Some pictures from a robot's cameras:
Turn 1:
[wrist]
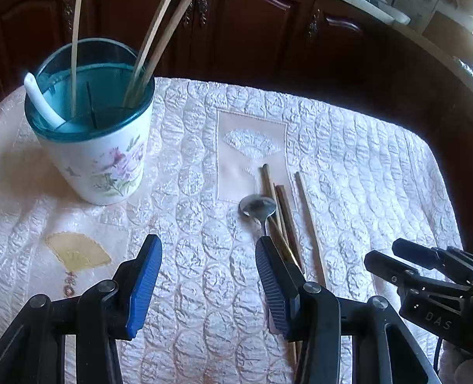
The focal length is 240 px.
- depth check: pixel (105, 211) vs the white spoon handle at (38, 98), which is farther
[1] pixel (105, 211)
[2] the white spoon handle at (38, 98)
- [1] pixel (105, 211)
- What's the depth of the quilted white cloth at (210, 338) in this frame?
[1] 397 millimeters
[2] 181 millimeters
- [2] 181 millimeters
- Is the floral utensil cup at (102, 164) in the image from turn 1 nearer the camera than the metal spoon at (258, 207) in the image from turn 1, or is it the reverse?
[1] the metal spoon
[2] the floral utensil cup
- [2] the floral utensil cup
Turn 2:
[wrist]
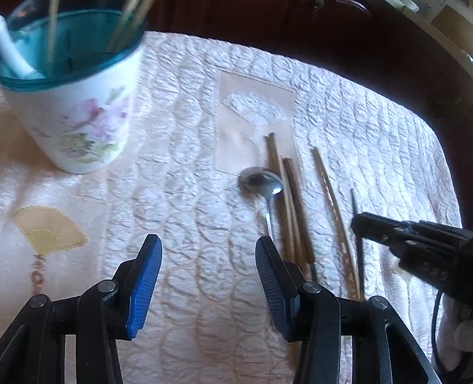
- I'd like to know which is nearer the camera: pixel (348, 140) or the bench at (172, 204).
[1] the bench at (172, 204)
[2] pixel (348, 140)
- [1] the bench at (172, 204)
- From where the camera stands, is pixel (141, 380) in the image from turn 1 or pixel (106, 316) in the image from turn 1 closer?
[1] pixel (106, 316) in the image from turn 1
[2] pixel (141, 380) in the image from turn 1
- [1] pixel (106, 316) in the image from turn 1
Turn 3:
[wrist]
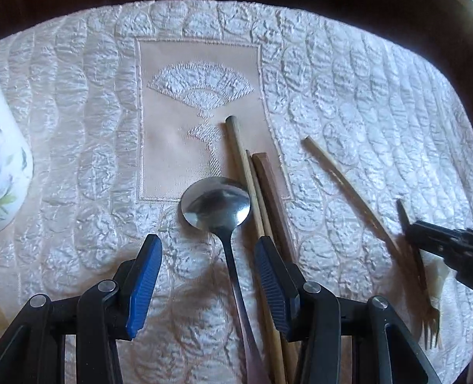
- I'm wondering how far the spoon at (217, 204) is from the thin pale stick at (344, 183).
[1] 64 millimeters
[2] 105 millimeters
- [2] 105 millimeters
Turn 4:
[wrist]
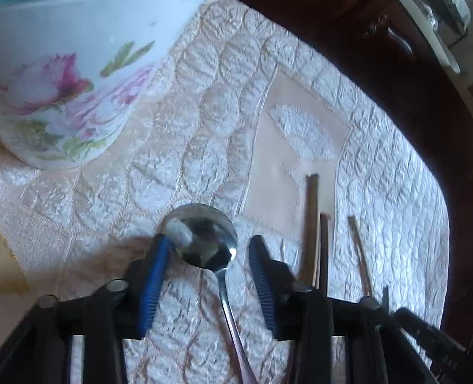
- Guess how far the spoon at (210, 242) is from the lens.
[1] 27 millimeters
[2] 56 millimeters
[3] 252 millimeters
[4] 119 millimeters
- [4] 119 millimeters
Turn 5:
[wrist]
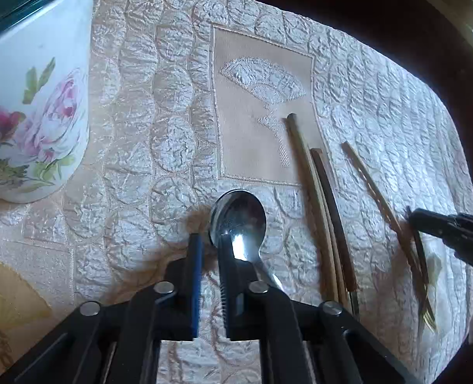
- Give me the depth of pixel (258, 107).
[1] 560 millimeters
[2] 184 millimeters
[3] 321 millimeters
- [2] 184 millimeters
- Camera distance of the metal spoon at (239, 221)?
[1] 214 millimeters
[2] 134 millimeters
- [2] 134 millimeters
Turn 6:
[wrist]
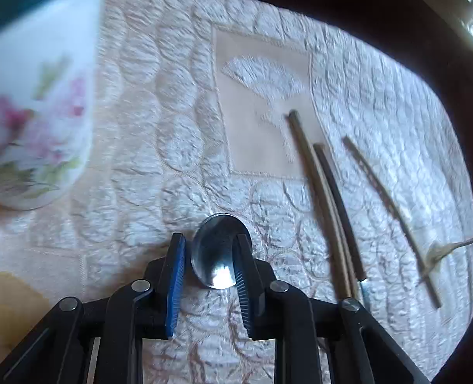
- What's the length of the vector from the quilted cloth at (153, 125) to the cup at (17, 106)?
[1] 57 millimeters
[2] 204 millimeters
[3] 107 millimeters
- [3] 107 millimeters
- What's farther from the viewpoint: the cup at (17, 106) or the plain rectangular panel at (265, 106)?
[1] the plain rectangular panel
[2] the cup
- [1] the plain rectangular panel
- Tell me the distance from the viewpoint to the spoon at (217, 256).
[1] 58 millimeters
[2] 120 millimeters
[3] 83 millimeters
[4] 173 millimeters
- [2] 120 millimeters
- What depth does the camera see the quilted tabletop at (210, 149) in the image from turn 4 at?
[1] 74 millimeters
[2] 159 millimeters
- [2] 159 millimeters
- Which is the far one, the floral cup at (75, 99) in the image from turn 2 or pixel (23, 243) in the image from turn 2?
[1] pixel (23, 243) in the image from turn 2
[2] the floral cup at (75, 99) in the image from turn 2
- [1] pixel (23, 243) in the image from turn 2
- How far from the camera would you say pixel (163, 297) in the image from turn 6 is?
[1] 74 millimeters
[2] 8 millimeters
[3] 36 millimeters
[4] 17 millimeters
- [1] 74 millimeters
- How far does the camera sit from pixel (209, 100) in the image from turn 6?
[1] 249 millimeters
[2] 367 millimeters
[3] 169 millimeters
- [3] 169 millimeters
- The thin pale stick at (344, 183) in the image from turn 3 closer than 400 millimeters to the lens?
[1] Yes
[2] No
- [1] Yes
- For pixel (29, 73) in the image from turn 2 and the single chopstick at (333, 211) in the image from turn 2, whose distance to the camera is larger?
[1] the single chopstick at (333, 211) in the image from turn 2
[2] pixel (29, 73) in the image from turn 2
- [1] the single chopstick at (333, 211) in the image from turn 2
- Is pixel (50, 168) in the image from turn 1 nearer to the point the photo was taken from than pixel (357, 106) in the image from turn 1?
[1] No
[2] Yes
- [2] Yes
